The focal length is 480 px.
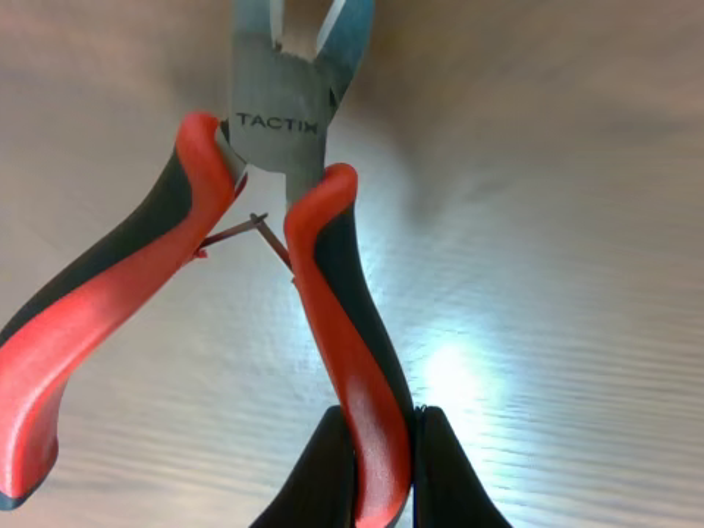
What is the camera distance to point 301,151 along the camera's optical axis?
9.0 centimetres

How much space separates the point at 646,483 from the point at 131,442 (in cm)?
22.8

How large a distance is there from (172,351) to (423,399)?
102 mm

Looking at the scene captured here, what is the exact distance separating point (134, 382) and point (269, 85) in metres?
0.158

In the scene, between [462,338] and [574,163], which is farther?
[462,338]

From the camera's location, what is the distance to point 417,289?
173mm

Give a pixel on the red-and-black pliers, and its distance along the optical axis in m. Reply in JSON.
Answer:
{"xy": [336, 280], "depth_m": 0.081}

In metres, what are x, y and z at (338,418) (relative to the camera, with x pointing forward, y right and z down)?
(0.084, -0.002, 0.027)

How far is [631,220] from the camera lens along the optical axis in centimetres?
15.5

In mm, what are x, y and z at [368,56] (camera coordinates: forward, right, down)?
(143, 5, -63)

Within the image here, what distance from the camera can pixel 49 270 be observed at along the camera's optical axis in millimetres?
184

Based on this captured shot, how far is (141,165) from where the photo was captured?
16.4cm

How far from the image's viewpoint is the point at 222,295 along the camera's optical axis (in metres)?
0.182

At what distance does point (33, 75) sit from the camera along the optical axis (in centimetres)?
15.6

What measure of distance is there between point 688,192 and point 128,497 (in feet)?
0.878

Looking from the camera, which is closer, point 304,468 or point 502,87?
point 304,468

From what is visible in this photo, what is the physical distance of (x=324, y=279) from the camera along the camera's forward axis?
8.0 cm
